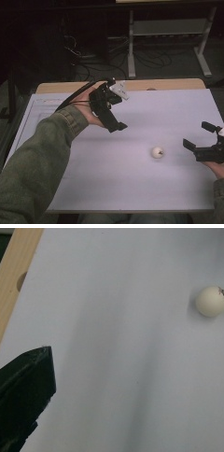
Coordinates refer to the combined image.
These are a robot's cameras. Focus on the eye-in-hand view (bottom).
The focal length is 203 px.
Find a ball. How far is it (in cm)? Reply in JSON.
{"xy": [213, 301], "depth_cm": 25.4}
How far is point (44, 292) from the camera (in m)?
0.358
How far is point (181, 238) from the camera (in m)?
0.329
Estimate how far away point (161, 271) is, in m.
0.321
